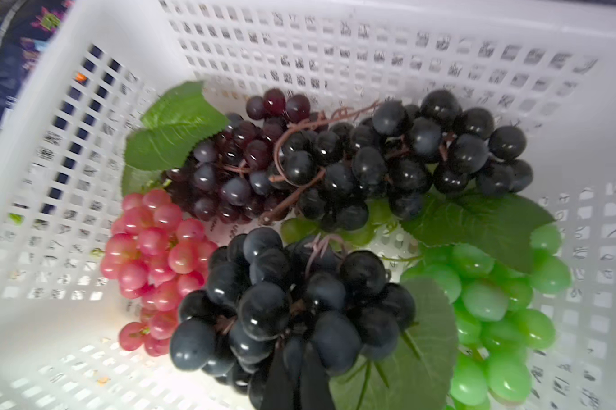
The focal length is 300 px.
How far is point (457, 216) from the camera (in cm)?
16.3
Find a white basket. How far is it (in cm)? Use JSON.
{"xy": [24, 382], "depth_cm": 17.2}
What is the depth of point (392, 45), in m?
0.17
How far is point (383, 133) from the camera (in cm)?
16.5
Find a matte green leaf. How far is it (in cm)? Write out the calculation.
Pixel: (181, 119)
Endpoints: (130, 165), (205, 100)
Size in pixels = sqrt((205 - 130)^2 + (165 - 100)^2) = 99 px
True size: about 6.6 cm
Depth = focal length * true size / size in pixels = 300 * 6.6 / 99 = 20.0 cm
